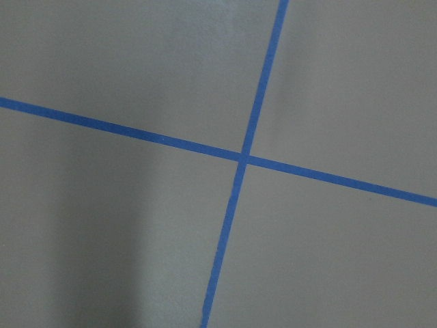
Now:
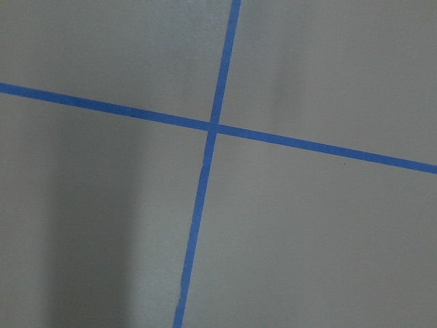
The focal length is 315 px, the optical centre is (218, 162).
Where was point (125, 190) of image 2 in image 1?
[154, 215]
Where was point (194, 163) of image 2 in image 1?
[223, 192]
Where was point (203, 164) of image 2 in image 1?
[232, 193]
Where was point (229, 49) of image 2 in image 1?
[264, 83]
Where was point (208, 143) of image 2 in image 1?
[238, 173]
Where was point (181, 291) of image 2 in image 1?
[202, 316]
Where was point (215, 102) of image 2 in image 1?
[247, 133]
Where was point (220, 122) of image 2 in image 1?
[250, 154]
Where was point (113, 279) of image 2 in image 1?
[137, 301]
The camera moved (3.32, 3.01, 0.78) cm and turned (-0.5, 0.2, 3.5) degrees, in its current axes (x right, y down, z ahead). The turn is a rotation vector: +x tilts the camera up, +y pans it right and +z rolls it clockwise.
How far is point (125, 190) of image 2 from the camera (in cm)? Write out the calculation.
Same point in image 1: (154, 215)
Lens distortion: small
Without the rotation = (154, 215) rotated by (0.5, -0.2, -3.5) degrees = (156, 216)
Disparity in x = 156 - 125 = 31 px
Pixels from centre = 156 - 218 = -62 px
Depth = (focal length * move right - pixels from centre * move ahead) / disparity = (315 * 3.32 - (-62) * 0.78) / 31 = (1045.8 - (-48.36)) / 31 = 1094.16 / 31 = 35.3 cm
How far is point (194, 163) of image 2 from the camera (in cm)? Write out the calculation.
Same point in image 1: (223, 192)
Lens distortion: small
Without the rotation = (223, 192) rotated by (0.5, -0.2, -3.5) degrees = (224, 189)
Disparity in x = 224 - 194 = 30 px
Pixels from centre = 224 - 218 = 6 px
Depth = (focal length * move right - pixels from centre * move ahead) / disparity = (315 * 3.32 - 6 * 0.78) / 30 = (1045.8 - 4.68) / 30 = 1041.12 / 30 = 34.7 cm
